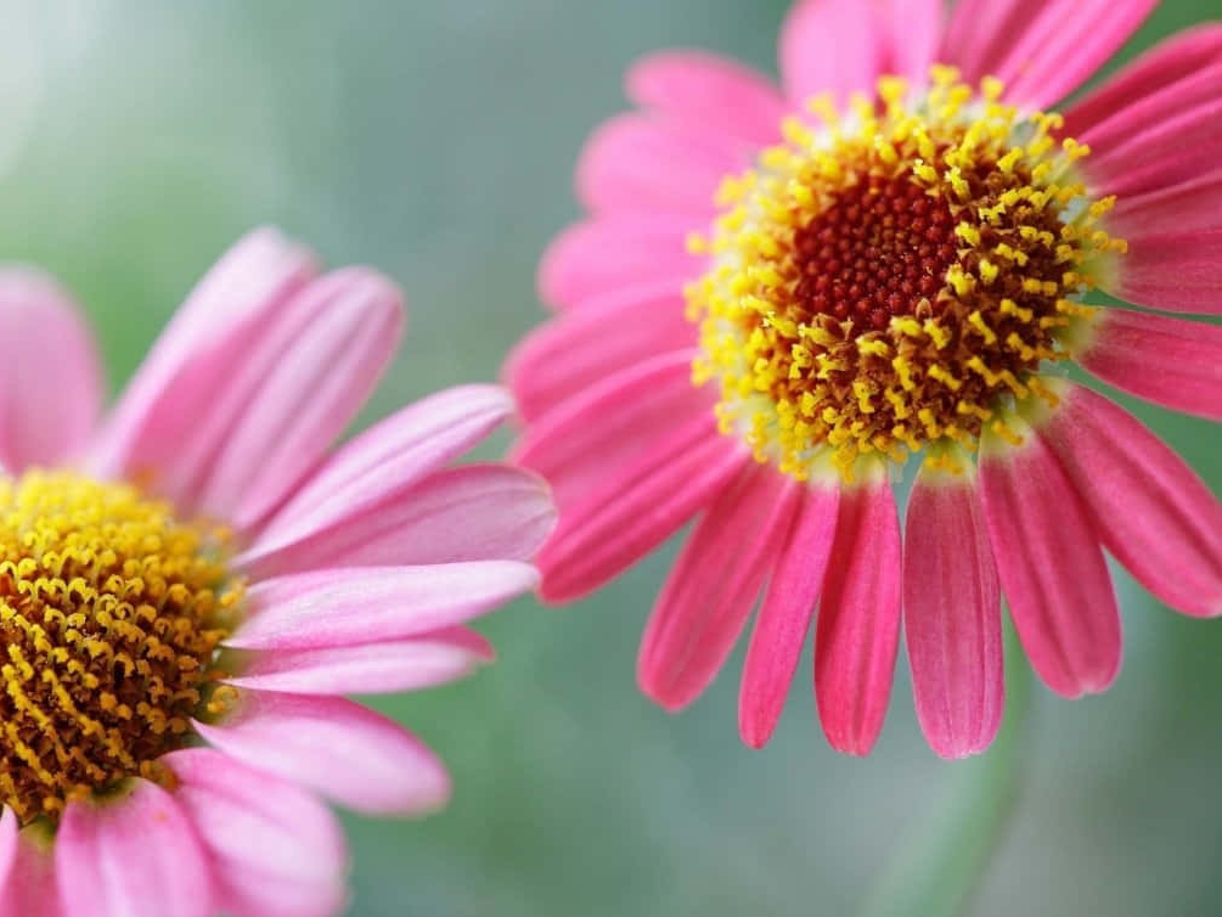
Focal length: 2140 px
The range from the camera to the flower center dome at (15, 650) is 3 inches.
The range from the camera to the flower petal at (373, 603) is 3 inches.
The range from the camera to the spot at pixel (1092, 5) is 3 inches.
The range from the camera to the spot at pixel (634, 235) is 3 inches.
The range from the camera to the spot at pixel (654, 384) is 3 inches.
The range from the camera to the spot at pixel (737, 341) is 3 inches.
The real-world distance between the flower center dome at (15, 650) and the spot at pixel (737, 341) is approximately 1 inch.
